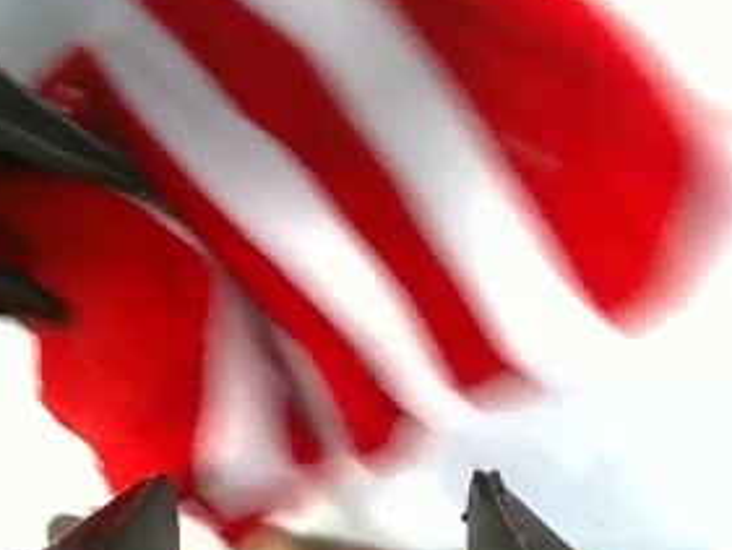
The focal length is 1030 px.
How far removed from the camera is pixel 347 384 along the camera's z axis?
173 millimetres

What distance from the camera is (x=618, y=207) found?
13.6 cm

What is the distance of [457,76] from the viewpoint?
142mm

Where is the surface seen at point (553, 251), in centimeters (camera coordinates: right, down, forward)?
(2.7, -0.3, 14.8)

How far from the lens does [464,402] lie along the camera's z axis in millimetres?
166

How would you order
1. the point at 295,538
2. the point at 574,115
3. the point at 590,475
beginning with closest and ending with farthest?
the point at 574,115, the point at 590,475, the point at 295,538

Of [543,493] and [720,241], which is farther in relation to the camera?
[543,493]

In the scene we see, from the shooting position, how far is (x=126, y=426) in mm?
165

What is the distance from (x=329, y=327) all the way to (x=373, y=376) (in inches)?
0.44

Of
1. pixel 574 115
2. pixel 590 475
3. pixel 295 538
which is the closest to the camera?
pixel 574 115

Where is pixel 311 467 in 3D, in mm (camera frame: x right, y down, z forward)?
(-10, 35, 186)

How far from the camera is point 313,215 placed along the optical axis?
0.164m

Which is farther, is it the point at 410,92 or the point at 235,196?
the point at 235,196

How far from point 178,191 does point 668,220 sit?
0.077 meters

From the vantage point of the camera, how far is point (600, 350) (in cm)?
15.1

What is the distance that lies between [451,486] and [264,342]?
41mm

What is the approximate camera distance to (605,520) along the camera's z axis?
0.533 ft

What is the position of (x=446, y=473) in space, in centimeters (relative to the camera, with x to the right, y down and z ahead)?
(1.4, 3.4, 17.4)

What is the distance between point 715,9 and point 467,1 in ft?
0.099

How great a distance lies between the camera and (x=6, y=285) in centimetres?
14.7

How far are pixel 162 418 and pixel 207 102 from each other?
0.051 m

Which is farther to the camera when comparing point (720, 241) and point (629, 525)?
point (629, 525)

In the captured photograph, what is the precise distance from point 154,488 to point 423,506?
2.30 inches
